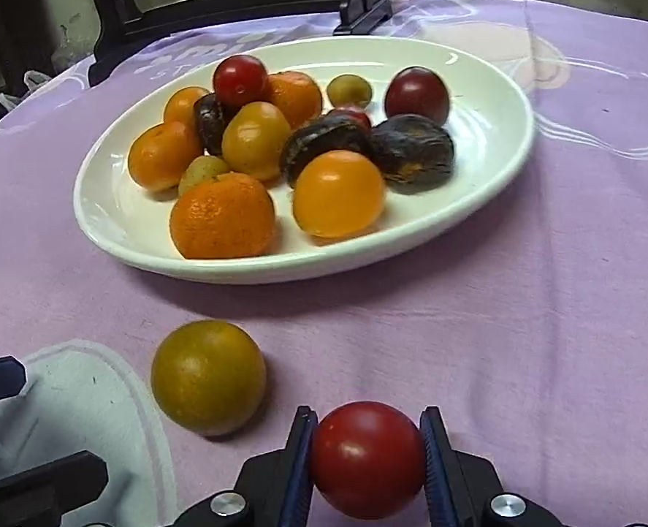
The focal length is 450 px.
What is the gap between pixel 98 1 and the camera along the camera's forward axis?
0.47m

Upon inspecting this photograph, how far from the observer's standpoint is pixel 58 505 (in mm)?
102

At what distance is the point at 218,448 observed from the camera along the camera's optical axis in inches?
5.55

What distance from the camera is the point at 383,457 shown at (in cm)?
9.5

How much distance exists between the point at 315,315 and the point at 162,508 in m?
0.09

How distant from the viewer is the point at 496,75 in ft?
0.80

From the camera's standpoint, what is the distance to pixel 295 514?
0.260ft

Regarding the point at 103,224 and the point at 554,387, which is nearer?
the point at 554,387

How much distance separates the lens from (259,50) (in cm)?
32.7

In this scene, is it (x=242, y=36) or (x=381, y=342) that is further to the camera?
(x=242, y=36)

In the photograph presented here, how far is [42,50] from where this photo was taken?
127.8 cm

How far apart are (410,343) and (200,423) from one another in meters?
0.08

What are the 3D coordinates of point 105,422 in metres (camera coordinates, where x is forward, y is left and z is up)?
(0.154, 0.087, -0.059)

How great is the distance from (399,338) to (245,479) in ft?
0.29

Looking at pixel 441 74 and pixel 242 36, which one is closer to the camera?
pixel 441 74

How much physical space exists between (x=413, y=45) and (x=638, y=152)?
17.2cm

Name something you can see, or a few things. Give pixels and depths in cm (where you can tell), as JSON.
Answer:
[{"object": "small red tomato", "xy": [367, 458], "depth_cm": 9.5}, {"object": "white oval plate", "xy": [483, 159]}, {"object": "olive-yellow round fruit", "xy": [208, 377], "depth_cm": 12.9}]

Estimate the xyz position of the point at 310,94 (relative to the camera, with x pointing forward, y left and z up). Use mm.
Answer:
(243, 9, 95)
